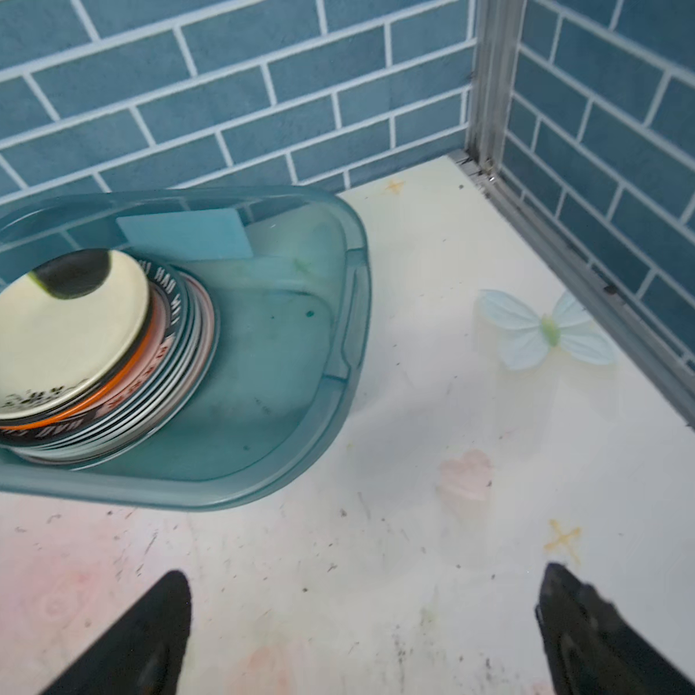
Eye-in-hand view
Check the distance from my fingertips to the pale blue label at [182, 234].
36.3 centimeters
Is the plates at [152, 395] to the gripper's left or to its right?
left
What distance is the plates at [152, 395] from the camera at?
29.7 centimeters
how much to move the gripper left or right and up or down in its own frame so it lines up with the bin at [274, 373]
6.7 centimeters left / 7.4 centimeters down
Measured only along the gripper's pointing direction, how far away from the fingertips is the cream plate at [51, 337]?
24.6 centimeters
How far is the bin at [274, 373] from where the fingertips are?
25.8 centimeters
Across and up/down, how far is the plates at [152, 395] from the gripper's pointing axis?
15.2 centimeters left / 6.8 centimeters down
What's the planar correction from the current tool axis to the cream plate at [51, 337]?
25.5 centimeters left / 4.5 centimeters down
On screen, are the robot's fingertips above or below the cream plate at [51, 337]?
below
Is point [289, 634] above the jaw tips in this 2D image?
no
